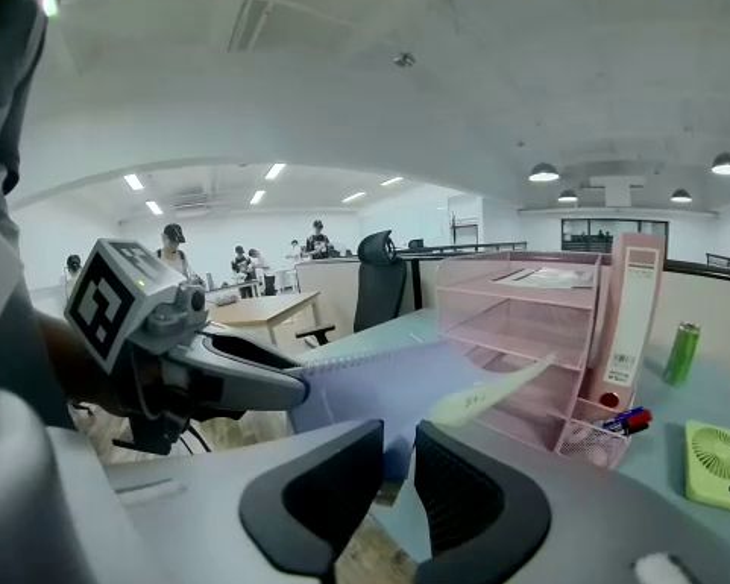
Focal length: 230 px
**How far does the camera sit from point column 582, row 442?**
19 centimeters

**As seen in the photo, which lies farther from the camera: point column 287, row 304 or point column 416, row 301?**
point column 287, row 304

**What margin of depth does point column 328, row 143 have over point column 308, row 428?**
237 centimeters

